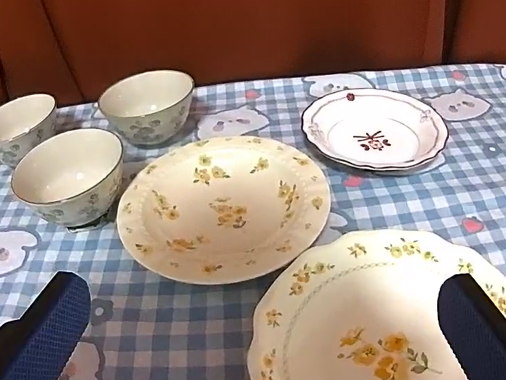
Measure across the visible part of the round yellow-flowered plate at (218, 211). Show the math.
Physical size ≈ 20.1 cm
Edges: (117, 218), (329, 203)
Size in pixels = √((329 - 117)² + (218 - 203)²) = 213 px
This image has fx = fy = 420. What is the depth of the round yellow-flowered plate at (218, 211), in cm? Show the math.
Depth = focal length × physical size / size in pixels = 420 × 20.1 / 213 = 39.6 cm
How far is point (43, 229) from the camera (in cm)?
42.3
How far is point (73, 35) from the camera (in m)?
0.575
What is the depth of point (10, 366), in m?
0.066
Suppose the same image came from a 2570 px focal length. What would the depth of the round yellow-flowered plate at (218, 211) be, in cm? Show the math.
Depth = focal length × physical size / size in pixels = 2570 × 20.1 / 213 = 242.5 cm
